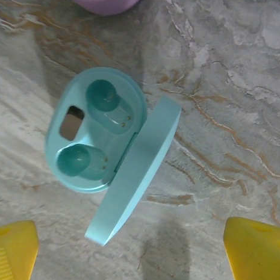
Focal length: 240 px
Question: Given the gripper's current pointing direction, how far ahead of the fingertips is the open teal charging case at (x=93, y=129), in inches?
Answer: 1.1 in

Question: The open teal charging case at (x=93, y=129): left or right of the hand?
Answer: Left

